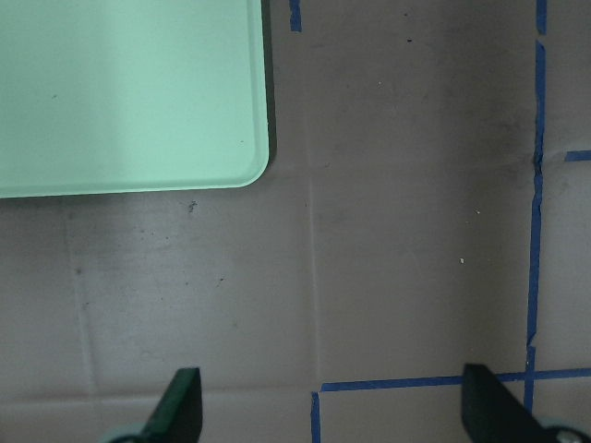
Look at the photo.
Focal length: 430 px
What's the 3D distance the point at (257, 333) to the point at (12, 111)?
0.330 metres
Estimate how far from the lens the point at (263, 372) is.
0.469 metres
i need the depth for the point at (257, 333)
0.461 metres
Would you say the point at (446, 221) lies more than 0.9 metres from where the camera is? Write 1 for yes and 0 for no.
0
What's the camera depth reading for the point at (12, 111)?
0.415 metres
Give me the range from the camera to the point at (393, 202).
0.438 metres
